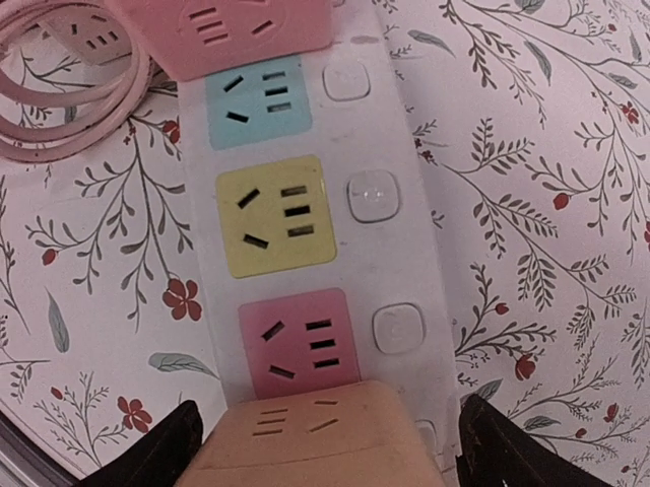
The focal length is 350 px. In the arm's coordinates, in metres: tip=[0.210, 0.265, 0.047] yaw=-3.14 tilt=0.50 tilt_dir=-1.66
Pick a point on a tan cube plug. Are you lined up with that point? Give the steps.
Tan cube plug: pixel (348, 435)
Spot straight below the gripper: (325, 379)
Gap right in the picture: about 0.002 m
Gap up in the picture: about 0.009 m (as if seen from straight overhead; perspective puts the point's pixel below the landing spot)
Picture right, in the arm's axes = (cos(yaw), sin(yaw)) = (cos(-3.14), sin(-3.14)) = (-1.000, -0.002)
Picture up, in the arm's axes = (-sin(yaw), cos(yaw)) = (0.002, -1.000)
Move = gap right * picture right + gap up * picture up = 0.002 * (-1.000, -0.002) + 0.009 * (0.002, -1.000) = (-0.002, -0.009) m
Target = tip + move = (0.210, 0.265) + (-0.002, -0.009) = (0.208, 0.256) m
Length of the move = sqrt((-0.002)^2 + (-0.009)^2) = 0.009 m
Lined up (within 0.02 m)? 0.009 < 0.02, so yes
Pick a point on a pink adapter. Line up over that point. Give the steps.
Pink adapter: pixel (197, 38)
Spot straight below the gripper: (325, 379)
Gap right in the picture: about -0.038 m
Gap up in the picture: about 0.112 m
Picture right, in the arm's axes = (cos(yaw), sin(yaw)) = (cos(-3.14), sin(-3.14)) = (-1.000, -0.002)
Picture up, in the arm's axes = (-sin(yaw), cos(yaw)) = (0.002, -1.000)
Move = gap right * picture right + gap up * picture up = -0.038 * (-1.000, -0.002) + 0.112 * (0.002, -1.000) = (0.038, -0.112) m
Target = tip + move = (0.210, 0.265) + (0.038, -0.112) = (0.248, 0.153) m
Length of the move = sqrt(0.038^2 + (-0.112)^2) = 0.118 m
Lined up before the move (within 0.02 m)? 0.118 >= 0.02, so no
